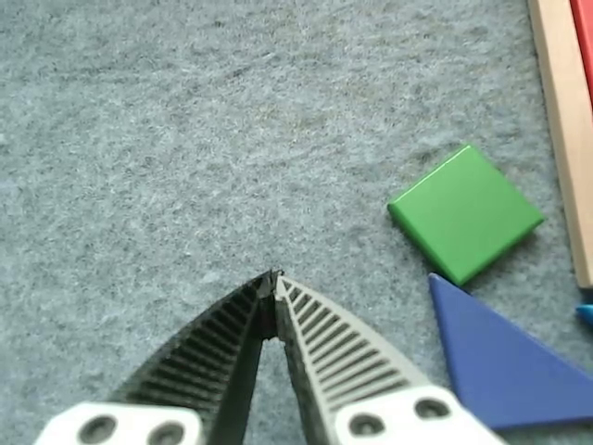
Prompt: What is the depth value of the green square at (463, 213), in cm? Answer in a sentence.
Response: From the viewpoint of this photo, the green square at (463, 213) is 13.5cm away.

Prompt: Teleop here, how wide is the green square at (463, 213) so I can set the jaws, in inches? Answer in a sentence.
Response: To grasp the green square at (463, 213), the gripper must open about 1.4in.

